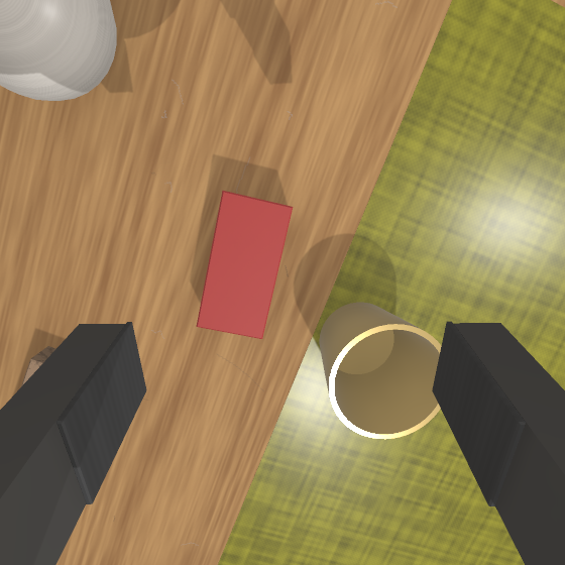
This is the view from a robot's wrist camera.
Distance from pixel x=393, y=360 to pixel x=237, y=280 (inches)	5
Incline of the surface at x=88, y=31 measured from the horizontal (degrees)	63
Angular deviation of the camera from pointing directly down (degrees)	13
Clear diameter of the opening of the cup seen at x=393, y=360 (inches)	2
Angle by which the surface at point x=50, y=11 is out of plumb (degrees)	53
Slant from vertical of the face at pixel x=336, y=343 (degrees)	5
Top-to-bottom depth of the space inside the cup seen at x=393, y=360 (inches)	2
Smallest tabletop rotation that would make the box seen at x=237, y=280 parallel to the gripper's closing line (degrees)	77
